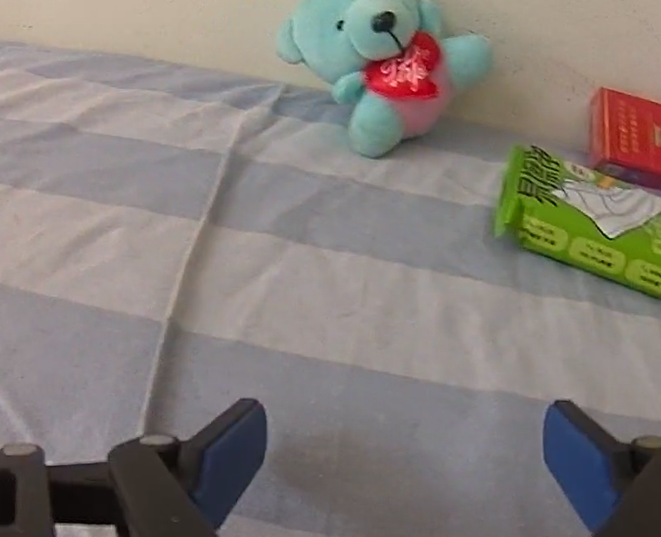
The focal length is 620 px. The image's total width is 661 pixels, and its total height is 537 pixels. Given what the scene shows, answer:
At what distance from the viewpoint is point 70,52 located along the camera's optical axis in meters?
0.375

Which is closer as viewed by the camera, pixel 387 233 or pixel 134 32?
pixel 387 233

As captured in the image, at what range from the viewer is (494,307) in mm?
229

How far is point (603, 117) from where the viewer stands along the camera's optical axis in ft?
1.129

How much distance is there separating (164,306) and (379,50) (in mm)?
173

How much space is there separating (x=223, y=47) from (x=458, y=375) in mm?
275

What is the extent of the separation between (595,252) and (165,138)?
8.19 inches

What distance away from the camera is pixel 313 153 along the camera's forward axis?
307 mm

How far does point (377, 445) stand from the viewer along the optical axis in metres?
0.173

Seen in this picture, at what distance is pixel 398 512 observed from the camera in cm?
15.5

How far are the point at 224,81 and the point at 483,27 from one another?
16.0 cm

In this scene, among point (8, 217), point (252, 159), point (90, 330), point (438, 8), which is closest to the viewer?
point (90, 330)

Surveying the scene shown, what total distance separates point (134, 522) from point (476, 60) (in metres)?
0.293

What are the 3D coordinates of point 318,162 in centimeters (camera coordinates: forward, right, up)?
(29.9, -0.6, 5.1)

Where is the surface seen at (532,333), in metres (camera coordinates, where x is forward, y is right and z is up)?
(0.220, 0.074, -0.024)

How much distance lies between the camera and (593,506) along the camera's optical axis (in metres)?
0.098

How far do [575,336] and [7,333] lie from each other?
202 mm

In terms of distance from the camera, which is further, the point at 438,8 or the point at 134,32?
the point at 134,32

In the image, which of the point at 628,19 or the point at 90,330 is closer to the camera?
the point at 90,330

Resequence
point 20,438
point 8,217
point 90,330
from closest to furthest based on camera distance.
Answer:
point 20,438, point 90,330, point 8,217

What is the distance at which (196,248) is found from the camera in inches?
9.10

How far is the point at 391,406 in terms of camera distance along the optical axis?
185 millimetres

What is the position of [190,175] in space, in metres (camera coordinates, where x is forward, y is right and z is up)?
(0.272, -0.063, 0.041)
